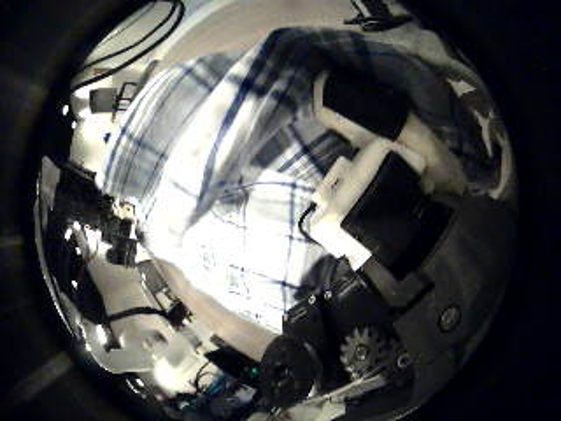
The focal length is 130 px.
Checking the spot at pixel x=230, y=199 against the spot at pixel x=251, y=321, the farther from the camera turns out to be the spot at pixel x=251, y=321.
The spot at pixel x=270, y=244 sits 12.6cm from the camera.
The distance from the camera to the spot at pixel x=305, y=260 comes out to 11.1cm.
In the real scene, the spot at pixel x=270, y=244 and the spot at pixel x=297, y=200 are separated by 5.1cm, point to point.
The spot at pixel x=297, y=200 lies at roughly 10.8cm from the camera.
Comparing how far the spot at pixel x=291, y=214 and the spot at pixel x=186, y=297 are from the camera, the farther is the spot at pixel x=186, y=297.
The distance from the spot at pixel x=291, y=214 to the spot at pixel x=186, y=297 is 41.3cm.
